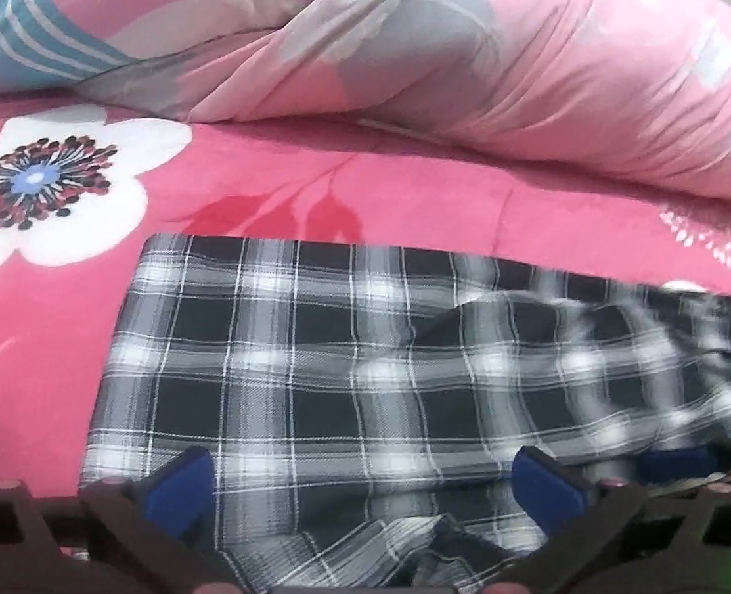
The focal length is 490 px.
- depth order the quilt @ column 423, row 20 vs the spot at pixel column 259, row 267 - farther: quilt @ column 423, row 20
- the spot at pixel column 236, row 334 z distance from camera (metres): 0.25
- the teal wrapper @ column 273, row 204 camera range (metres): Not in the image.
- the spot at pixel column 475, row 171 compared to the plaid garment @ column 358, row 362, nearer: plaid garment @ column 358, row 362
- the spot at pixel column 695, row 137 to the spot at pixel column 455, row 537 straight line (metres): 0.45
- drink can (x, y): Not in this picture.
